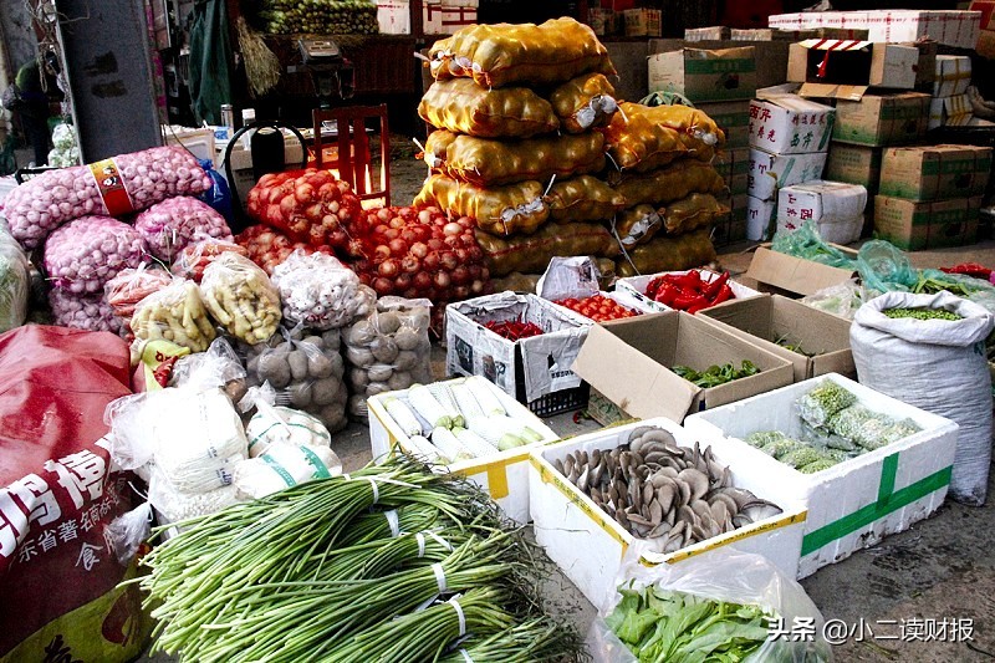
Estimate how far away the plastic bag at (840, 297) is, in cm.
442.2
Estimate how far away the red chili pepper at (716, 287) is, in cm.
463.7
